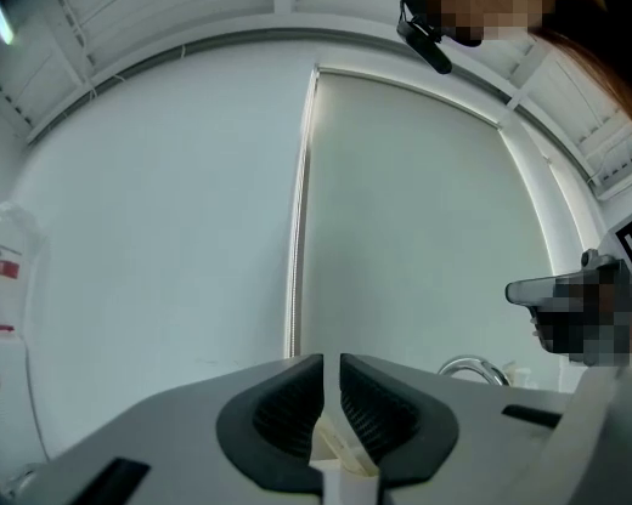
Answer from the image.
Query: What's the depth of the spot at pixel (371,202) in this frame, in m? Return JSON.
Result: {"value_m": 0.635}
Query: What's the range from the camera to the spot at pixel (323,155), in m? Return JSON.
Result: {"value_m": 0.701}
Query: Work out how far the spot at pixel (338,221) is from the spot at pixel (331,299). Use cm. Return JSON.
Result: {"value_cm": 25.5}
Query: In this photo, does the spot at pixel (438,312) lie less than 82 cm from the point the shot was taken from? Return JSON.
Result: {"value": true}
